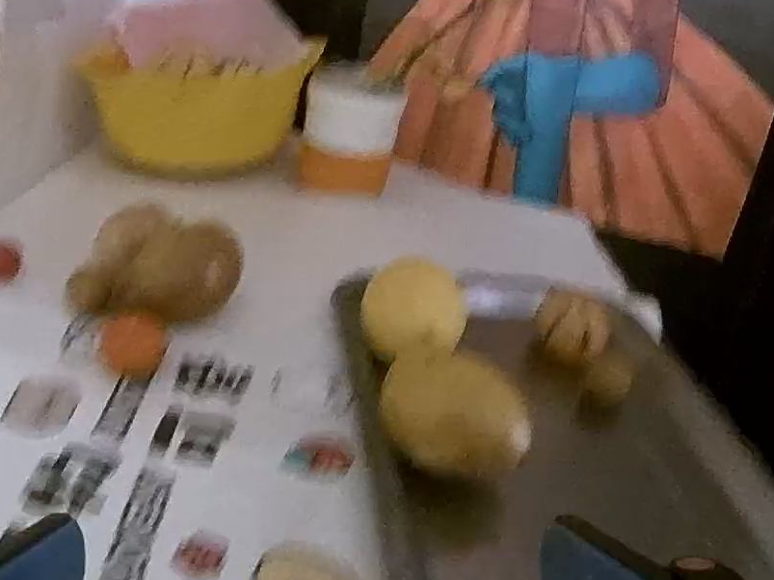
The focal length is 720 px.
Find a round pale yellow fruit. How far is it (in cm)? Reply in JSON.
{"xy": [415, 303], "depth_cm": 35.9}
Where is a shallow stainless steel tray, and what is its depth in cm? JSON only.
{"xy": [641, 472], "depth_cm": 32.2}
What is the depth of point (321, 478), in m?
0.296
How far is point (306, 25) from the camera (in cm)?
85.3
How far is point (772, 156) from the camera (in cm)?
85.2
